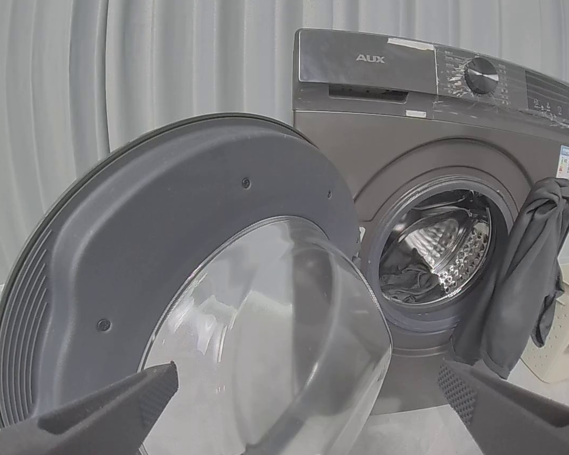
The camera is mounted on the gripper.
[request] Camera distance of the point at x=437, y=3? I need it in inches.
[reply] 28.8 inches
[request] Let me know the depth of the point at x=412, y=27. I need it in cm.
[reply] 78.6 centimetres
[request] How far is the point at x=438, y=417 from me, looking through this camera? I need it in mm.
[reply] 602 millimetres
